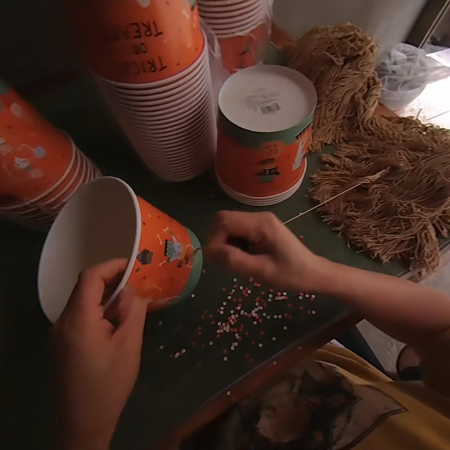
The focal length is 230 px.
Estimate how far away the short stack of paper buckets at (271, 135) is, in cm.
38.3
